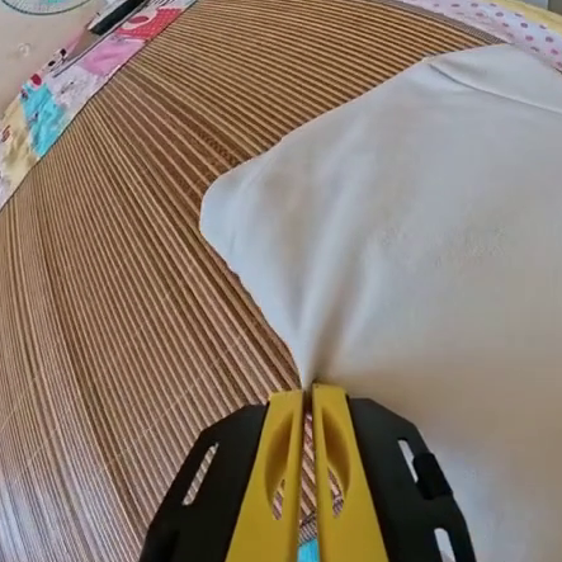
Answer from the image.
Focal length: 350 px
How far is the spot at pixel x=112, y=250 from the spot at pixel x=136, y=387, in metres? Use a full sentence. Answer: Taking depth into account, the spot at pixel x=112, y=250 and the spot at pixel x=136, y=387 are 0.175 meters apart.
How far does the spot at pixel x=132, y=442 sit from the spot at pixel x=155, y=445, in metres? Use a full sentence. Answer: A straight line from the spot at pixel x=155, y=445 to the spot at pixel x=132, y=442 would be 0.029 meters long.
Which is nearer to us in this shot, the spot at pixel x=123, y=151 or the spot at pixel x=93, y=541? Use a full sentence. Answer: Comparing the spot at pixel x=123, y=151 with the spot at pixel x=93, y=541, the nearer to the camera is the spot at pixel x=93, y=541.
